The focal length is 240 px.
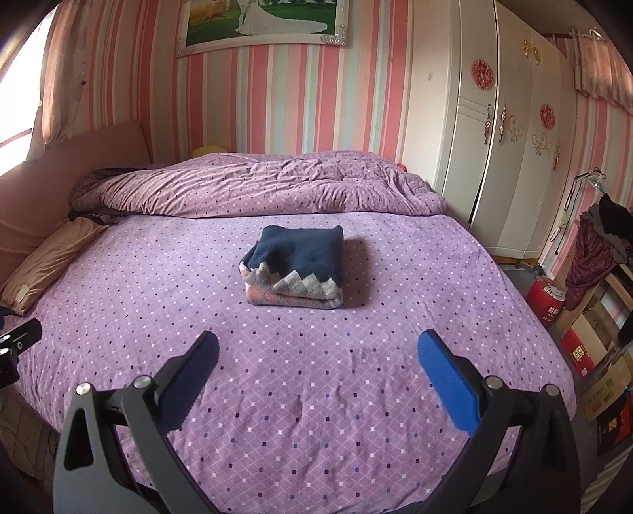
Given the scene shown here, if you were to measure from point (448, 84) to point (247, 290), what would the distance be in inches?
59.75

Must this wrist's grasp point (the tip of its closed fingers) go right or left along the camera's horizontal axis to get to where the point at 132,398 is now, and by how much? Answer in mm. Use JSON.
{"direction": "left", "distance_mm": 61}

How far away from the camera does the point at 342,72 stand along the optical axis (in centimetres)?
143.6

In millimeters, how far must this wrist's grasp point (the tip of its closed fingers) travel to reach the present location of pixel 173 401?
84

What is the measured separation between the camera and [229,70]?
1364mm

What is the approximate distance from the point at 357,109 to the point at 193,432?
2.038 meters

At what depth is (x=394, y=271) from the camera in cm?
73.5

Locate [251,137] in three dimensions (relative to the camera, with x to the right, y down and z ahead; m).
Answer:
(-0.517, -0.967, 1.707)

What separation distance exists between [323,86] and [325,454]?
202.4 centimetres

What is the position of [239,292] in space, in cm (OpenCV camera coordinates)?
(-20.7, 8.8, 63.2)

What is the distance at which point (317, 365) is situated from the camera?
456 millimetres

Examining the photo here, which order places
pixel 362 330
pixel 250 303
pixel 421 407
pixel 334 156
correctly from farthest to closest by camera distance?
pixel 334 156, pixel 250 303, pixel 362 330, pixel 421 407

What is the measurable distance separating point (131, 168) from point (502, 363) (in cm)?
199.2

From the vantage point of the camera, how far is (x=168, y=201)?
95.3cm

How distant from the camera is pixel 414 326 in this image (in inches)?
21.70

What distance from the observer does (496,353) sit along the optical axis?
44.5 cm

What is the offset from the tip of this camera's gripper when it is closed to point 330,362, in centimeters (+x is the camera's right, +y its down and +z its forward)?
(2.7, 17.1, 33.2)

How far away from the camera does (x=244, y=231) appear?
910mm

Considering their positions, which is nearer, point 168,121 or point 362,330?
point 362,330

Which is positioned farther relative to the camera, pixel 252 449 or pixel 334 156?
pixel 334 156

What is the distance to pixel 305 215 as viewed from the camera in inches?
41.38

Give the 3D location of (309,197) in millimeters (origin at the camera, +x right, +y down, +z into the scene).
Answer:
(-34, -272, 1034)

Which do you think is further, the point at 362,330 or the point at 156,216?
the point at 156,216

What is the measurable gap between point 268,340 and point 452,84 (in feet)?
5.230

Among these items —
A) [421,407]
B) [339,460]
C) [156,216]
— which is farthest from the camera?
[156,216]

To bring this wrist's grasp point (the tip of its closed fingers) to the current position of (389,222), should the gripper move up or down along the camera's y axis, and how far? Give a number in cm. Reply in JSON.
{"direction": "up", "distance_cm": 20.1}

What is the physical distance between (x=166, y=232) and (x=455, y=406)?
3.524 feet
